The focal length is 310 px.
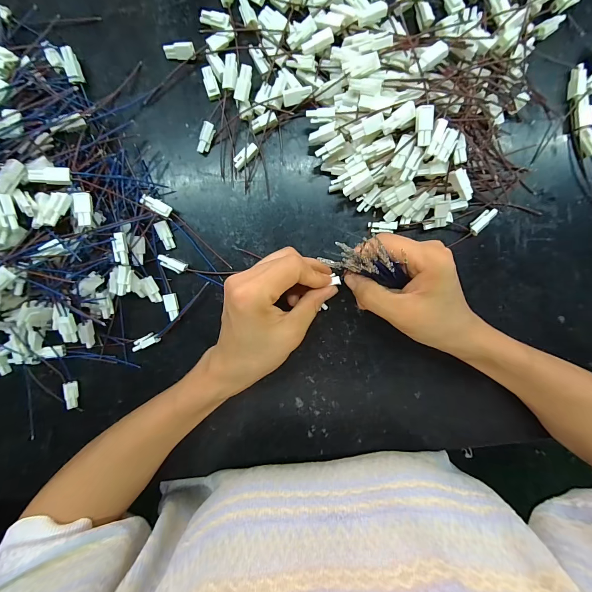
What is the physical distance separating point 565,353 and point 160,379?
0.391m

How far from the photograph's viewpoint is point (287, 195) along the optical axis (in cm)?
27.9

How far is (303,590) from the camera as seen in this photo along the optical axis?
0.174 meters

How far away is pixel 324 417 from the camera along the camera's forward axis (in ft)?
0.999

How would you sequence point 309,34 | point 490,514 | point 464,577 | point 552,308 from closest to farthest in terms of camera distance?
point 464,577 → point 490,514 → point 309,34 → point 552,308

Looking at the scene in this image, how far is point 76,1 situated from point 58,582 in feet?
1.440

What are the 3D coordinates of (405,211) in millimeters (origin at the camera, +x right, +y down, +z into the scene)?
(94, -72, 263)

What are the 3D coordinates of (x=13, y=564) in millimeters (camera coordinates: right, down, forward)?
(-194, 184, 213)

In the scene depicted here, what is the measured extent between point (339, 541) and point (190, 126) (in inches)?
13.34

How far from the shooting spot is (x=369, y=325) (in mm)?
291

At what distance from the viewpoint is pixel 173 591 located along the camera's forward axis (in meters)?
0.191

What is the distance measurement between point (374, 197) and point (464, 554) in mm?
257

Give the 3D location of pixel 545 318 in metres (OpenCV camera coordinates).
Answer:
(0.237, 0.021, 0.294)

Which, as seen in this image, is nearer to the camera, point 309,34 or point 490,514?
point 490,514

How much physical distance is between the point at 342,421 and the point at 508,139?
302 millimetres

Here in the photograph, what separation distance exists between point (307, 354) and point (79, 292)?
0.202 metres

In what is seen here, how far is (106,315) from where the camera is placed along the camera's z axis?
27.5cm

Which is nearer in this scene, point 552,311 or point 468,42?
point 468,42

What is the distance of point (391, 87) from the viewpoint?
23.2cm

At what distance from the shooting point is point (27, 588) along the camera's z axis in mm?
201

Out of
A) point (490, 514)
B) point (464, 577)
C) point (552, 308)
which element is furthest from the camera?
point (552, 308)

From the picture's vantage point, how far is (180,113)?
27.1cm

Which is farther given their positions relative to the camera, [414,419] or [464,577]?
[414,419]
